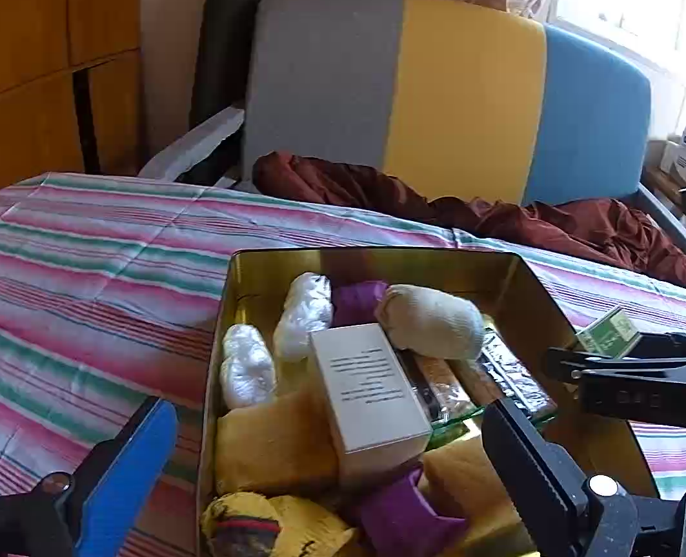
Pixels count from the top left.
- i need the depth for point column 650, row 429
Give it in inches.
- 10.5 inches or so.
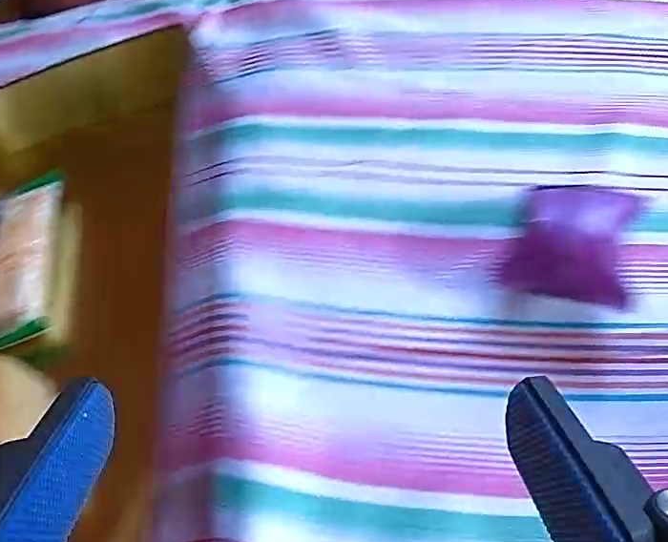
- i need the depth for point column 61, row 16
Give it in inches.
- 17.9 inches or so.
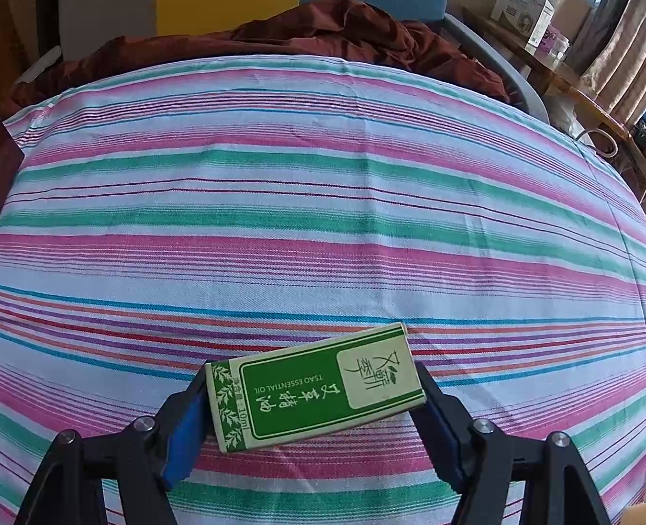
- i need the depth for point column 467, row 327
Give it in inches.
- 5.3 inches or so.
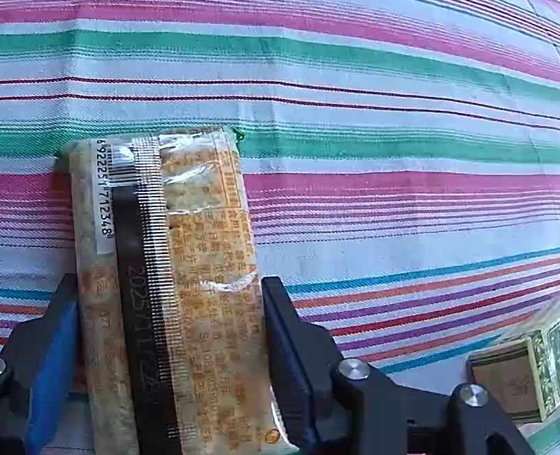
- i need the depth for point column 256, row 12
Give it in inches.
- 6.6 inches or so.
